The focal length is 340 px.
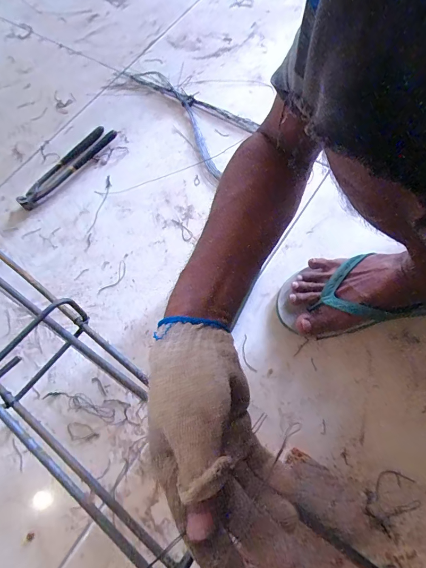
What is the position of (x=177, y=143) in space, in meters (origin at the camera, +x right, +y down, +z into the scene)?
(-0.069, -0.269, 0.642)

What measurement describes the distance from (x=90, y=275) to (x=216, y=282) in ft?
1.023

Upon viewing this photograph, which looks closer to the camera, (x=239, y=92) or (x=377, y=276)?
(x=377, y=276)

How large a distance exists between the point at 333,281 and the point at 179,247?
0.810 ft

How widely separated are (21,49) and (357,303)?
2.598 feet

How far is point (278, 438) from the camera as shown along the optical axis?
1.437 ft

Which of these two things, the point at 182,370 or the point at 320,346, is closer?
the point at 182,370

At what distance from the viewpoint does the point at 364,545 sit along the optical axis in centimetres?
39.3

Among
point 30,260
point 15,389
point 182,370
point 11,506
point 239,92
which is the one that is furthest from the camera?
point 239,92

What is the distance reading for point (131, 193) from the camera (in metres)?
0.590

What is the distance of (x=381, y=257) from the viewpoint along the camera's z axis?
1.595ft

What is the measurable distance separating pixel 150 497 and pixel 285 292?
12.92 inches

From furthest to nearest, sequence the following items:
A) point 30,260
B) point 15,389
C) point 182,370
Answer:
point 30,260, point 15,389, point 182,370

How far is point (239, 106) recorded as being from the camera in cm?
68.4

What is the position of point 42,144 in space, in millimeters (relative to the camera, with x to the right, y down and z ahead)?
(-313, -257, 615)

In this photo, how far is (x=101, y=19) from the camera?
0.743 meters

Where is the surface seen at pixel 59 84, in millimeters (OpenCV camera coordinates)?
(-297, -388, 651)

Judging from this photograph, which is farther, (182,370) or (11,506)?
(11,506)

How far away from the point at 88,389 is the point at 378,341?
0.420m

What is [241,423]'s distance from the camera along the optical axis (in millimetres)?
273

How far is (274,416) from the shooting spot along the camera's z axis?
17.77 inches

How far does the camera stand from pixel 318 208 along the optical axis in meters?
0.568

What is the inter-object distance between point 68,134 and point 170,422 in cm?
60.0
